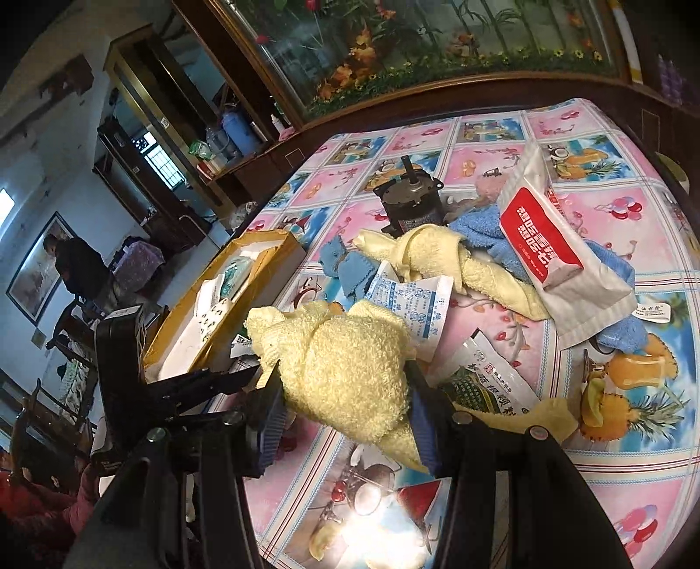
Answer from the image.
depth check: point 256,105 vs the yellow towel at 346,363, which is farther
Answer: Point 256,105.
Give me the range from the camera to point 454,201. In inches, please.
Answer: Roughly 11.4 in from the viewpoint.
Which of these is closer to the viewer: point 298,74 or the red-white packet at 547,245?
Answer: The red-white packet at 547,245, by the look of it.
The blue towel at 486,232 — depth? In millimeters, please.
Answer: The depth is 186 mm.
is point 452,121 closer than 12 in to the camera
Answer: no
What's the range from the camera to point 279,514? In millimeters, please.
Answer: Maybe 155 mm.
